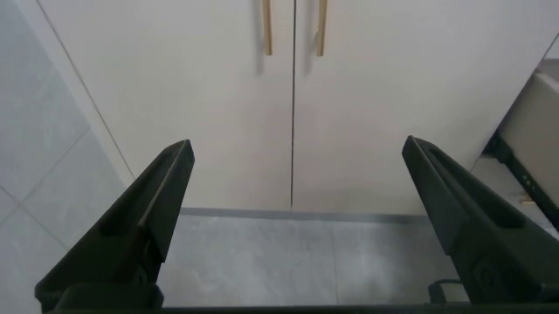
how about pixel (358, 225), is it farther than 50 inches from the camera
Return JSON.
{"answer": false}
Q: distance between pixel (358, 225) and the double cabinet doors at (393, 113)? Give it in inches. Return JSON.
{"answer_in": 16.6}
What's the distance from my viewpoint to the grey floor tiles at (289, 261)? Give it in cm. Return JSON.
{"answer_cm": 75.4}
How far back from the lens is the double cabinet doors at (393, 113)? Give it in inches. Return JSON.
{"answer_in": 20.5}
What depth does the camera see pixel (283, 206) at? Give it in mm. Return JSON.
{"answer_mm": 725}
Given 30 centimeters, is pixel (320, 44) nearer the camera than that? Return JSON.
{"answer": false}
